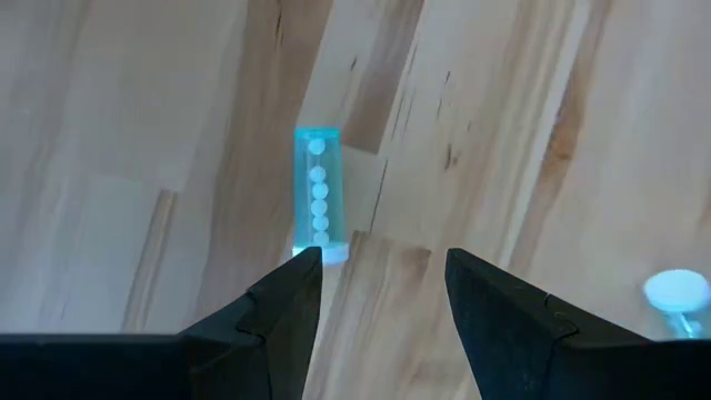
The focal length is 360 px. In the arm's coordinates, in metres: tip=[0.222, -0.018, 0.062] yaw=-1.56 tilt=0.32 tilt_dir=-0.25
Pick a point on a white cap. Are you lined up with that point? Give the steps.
White cap: at (678, 290)
Going straight down, the gripper lands at: (364, 232)
Error right in the picture ≈ 0.186 m
Error up in the picture ≈ -0.037 m
Picture right, in the arm's axes = (cos(yaw), sin(yaw)) = (cos(-1.56), sin(-1.56)) = (0.011, -1.000)
Picture up, in the arm's axes = (-sin(yaw), cos(yaw)) = (1.000, 0.011)
Move = error right × picture right + error up × picture up = 0.186 × (0.011, -1.000) + (-0.037) × (1.000, 0.011) = (-0.035, -0.186) m
New position = tip + move = (0.222, -0.018) + (-0.035, -0.186) = (0.187, -0.204) m
Length of the move = √((-0.035)² + (-0.186)²) = 0.189 m
Lined up (within 0.02 m)? 0.189 ≥ 0.02, so no
